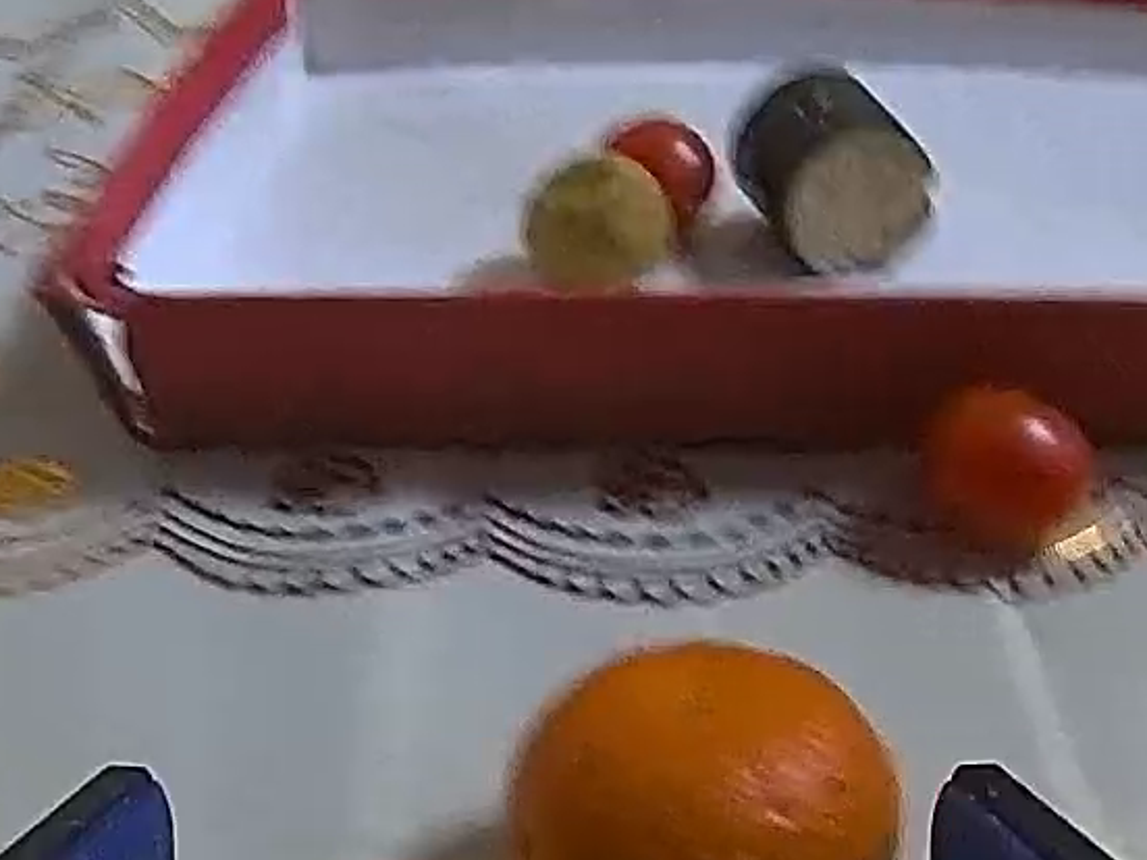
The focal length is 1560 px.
farther object (the small red tomato at column 1002, row 458 | the orange at column 701, row 804) ... the small red tomato
the orange at column 701, row 804 → the small red tomato at column 1002, row 458 length ... 0.10 metres
